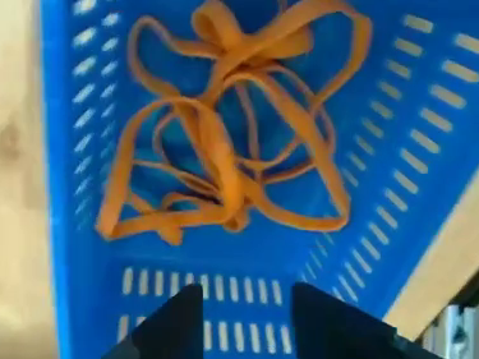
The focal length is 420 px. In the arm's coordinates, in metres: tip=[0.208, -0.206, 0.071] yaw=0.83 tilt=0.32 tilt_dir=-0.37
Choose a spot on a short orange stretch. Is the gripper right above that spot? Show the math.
Short orange stretch: pixel (230, 192)
Going straight down, the gripper lands at: (216, 195)
Error right in the picture ≈ 0.005 m
Error up in the picture ≈ 0.003 m
Picture right, in the arm's axes = (cos(yaw), sin(yaw)) = (cos(0.83), sin(0.83)) = (0.675, 0.738)
Picture up, in the arm's axes = (-sin(yaw), cos(yaw)) = (-0.738, 0.675)
Move = error right × picture right + error up × picture up = 0.005 × (0.675, 0.738) + 0.003 × (-0.738, 0.675) = (0.001, 0.006) m
Target = tip + move = (0.208, -0.206) + (0.001, 0.006) = (0.209, -0.200) m
Length of the move = √(0.001² + 0.006²) = 0.006 m
Lined up (within 0.02 m)? 0.006 < 0.02, so yes
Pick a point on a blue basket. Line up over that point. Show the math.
Blue basket: pixel (428, 101)
Going straight down, the gripper lands at: (216, 195)
Error right in the picture ≈ 0.062 m
Error up in the picture ≈ 0.038 m
Picture right, in the arm's axes = (cos(yaw), sin(yaw)) = (cos(0.83), sin(0.83)) = (0.675, 0.738)
Picture up, in the arm's axes = (-sin(yaw), cos(yaw)) = (-0.738, 0.675)
Move = error right × picture right + error up × picture up = 0.062 × (0.675, 0.738) + 0.038 × (-0.738, 0.675) = (0.014, 0.071) m
Target = tip + move = (0.208, -0.206) + (0.014, 0.071) = (0.222, -0.135) m
Length of the move = √(0.014² + 0.071²) = 0.072 m
Lined up to begin with (within 0.02 m)? 0.072 ≥ 0.02, so no
